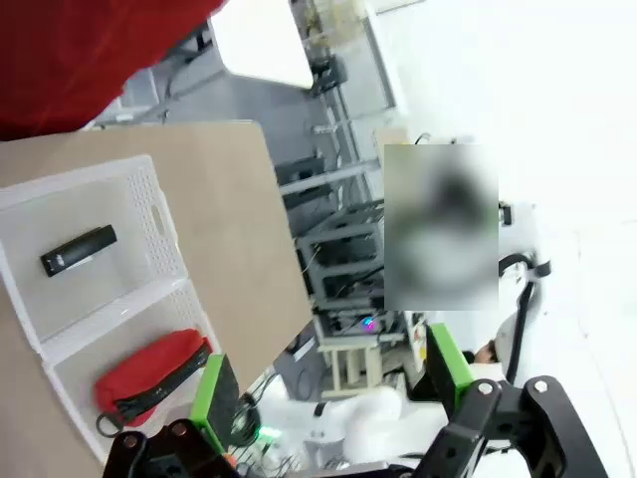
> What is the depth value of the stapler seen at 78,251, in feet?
1.5 feet.
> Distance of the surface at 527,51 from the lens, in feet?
That's 9.6 feet.
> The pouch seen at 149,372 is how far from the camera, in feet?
That's 1.6 feet.
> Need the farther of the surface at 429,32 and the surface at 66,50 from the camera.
It's the surface at 429,32.
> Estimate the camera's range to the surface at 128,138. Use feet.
2.0 feet.
